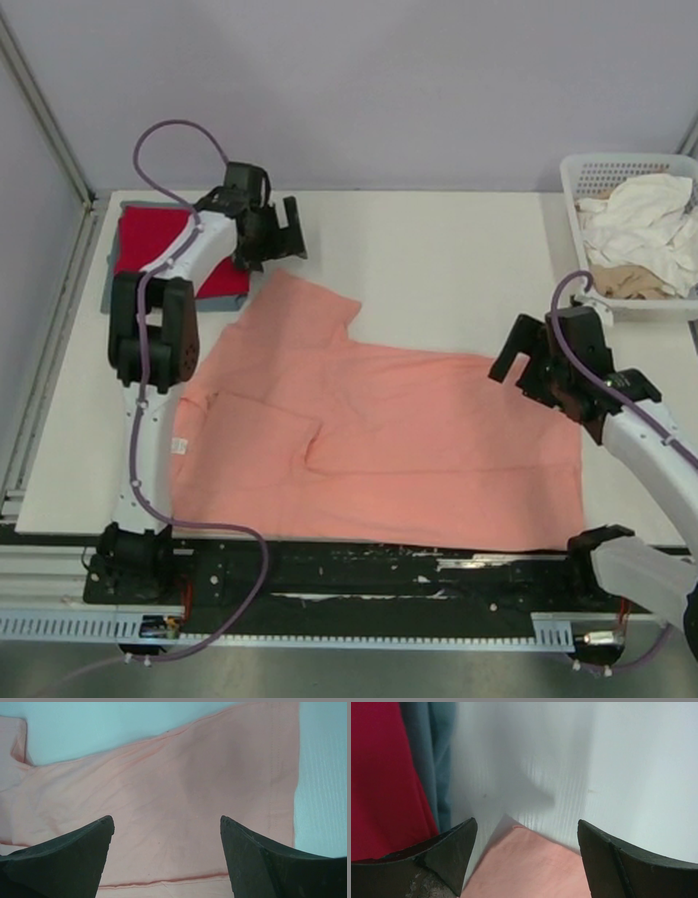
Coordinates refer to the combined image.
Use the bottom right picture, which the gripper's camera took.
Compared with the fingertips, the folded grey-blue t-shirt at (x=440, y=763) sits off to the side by 2.4 in left.
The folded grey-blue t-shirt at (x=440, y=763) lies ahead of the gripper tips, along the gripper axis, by 0.8 in.
